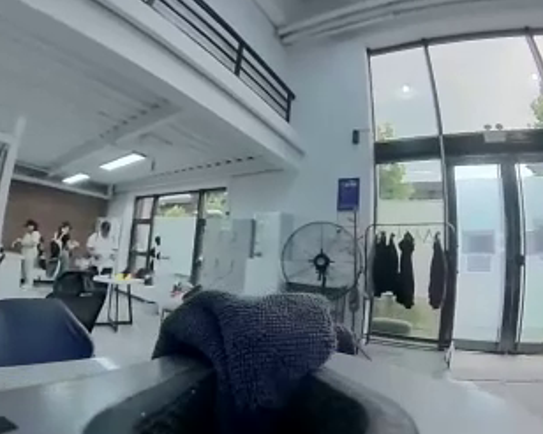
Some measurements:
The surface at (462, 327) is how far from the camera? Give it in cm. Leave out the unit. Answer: 276
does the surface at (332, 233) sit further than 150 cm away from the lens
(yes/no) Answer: yes
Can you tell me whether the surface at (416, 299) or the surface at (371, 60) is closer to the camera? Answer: surface at (416, 299)
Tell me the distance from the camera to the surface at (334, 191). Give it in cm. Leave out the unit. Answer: 363
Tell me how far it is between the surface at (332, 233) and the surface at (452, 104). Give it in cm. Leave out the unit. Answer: 257
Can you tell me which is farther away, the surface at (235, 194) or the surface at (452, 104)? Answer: surface at (235, 194)
